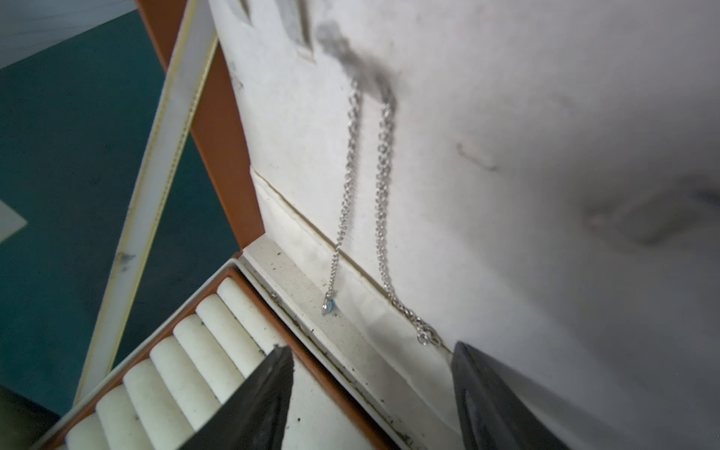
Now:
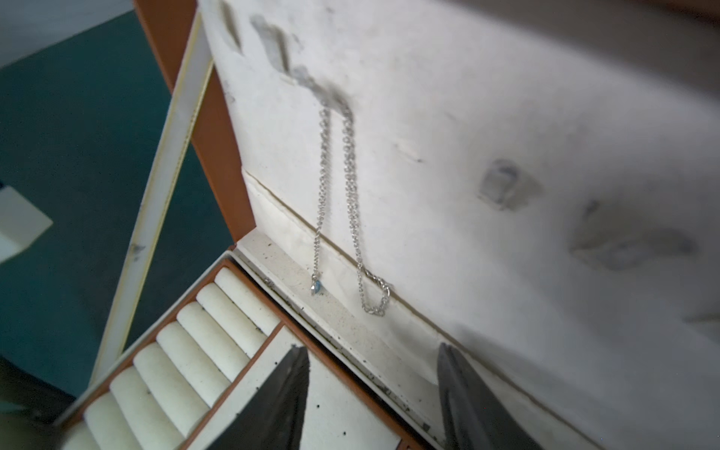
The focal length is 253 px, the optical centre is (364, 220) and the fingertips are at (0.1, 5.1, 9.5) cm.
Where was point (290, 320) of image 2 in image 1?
[297, 343]
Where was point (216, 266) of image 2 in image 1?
[219, 275]
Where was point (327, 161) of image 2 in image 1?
[354, 163]
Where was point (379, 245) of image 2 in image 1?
[411, 270]
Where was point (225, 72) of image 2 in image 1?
[231, 50]
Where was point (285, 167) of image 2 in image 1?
[300, 168]
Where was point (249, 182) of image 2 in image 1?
[258, 183]
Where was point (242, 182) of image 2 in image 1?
[250, 183]
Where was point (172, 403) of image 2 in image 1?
[161, 434]
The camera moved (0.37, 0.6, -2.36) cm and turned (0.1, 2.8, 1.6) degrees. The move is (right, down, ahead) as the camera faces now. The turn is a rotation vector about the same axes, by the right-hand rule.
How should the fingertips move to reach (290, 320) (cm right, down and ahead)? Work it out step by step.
Match in image 1: (297, 343)
Lens distortion: small
Without the rotation = (297, 343) rotated by (-0.1, -2.8, -1.6) degrees = (287, 347)
Parallax in y = 347 − 320 = 27 px
Pixels from centre = 347 − 220 = 127 px
Depth = (focal length × move down − pixels from centre × move ahead) ÷ parallax = (253 × 0.6 − 127 × (-2.36)) ÷ 27 = (151.8 − (-299.72)) ÷ 27 = 451.52 ÷ 27 = 16.7 cm
Right of the camera ≈ -4.9 cm
Down from the camera ≈ 6.1 cm
From the fingertips = (right, down, depth) − fingertips = (-4.9, 6.1, 16.7) − (0.1, 5.1, 9.5) = (-5.0, 1.0, 7.2) cm
If I closed now, would that point be between the fingertips? no
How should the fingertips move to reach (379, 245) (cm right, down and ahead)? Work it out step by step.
Match in image 1: (411, 270)
Lens distortion: small
Without the rotation = (411, 270) rotated by (-0.1, -2.8, -1.6) degrees = (400, 269)
Parallax in y = 269 − 245 = 24 px
Pixels from centre = 269 − 220 = 49 px
Depth = (focal length × move down − pixels from centre × move ahead) ÷ parallax = (253 × 0.6 − 49 × (-2.36)) ÷ 24 = (151.8 − (-115.64)) ÷ 24 = 267.44 ÷ 24 = 11.1 cm
Right of the camera = (x − centre x) × depth ÷ focal length = (379 − 364) × 11.1 ÷ 253 = 0.7 cm
Down from the camera = (y − centre y) × depth ÷ focal length = (245 − 220) × 11.1 ÷ 253 = 1.1 cm
From the fingertips = (right, down, depth) − fingertips = (0.7, 1.1, 11.1) − (0.1, 5.1, 9.5) = (0.6, -4.0, 1.6) cm
If I closed now, would that point be between the fingertips? no
